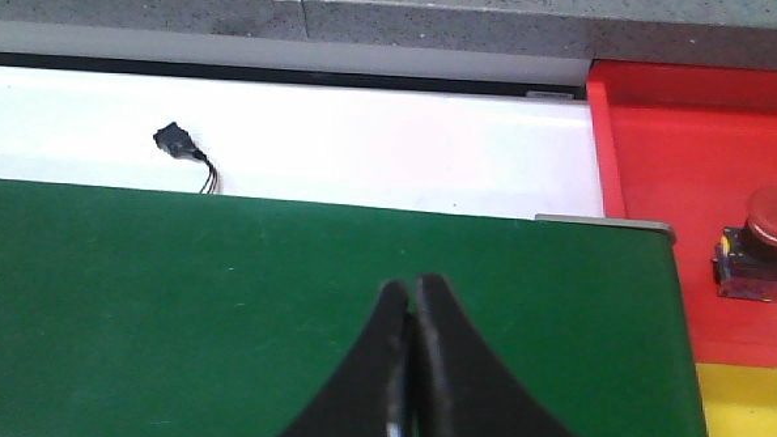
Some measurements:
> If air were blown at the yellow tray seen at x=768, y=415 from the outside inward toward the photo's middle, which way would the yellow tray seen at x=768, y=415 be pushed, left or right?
left
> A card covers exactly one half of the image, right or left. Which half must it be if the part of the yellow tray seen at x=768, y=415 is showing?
left
